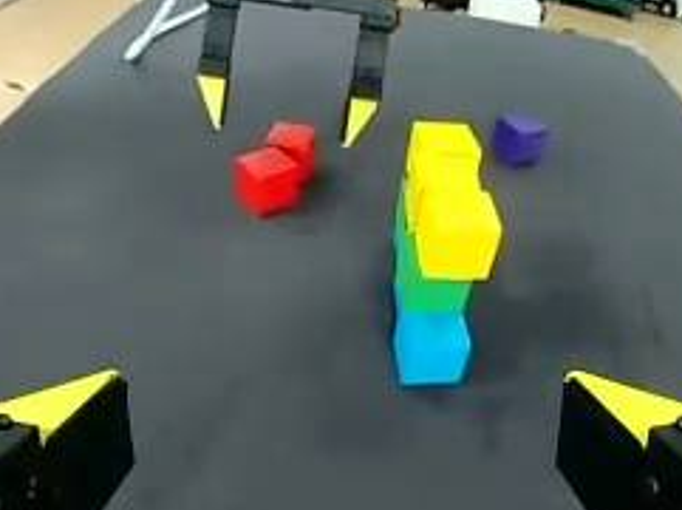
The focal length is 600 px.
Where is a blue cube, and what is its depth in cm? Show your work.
Pixel: (434, 347)
Opposite edges: (394, 349), (471, 349)
Span in pixels = 471 − 394 = 77 px
Physical span ≈ 3.6 cm
Depth = focal length × physical span ÷ span in pixels = 600 × 3.6 ÷ 77 = 28.1 cm
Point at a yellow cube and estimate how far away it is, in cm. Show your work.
Pixel: (457, 233)
Opposite edges: (458, 185), (458, 279)
Span in pixels = 279 − 185 = 94 px
Physical span ≈ 4.2 cm
Depth = focal length × physical span ÷ span in pixels = 600 × 4.2 ÷ 94 = 26.8 cm
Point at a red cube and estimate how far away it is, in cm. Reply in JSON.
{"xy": [270, 179], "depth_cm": 37.4}
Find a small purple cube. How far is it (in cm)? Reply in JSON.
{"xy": [522, 137], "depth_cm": 45.9}
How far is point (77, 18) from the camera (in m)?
2.692
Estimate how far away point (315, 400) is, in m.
0.268
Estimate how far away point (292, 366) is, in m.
0.284
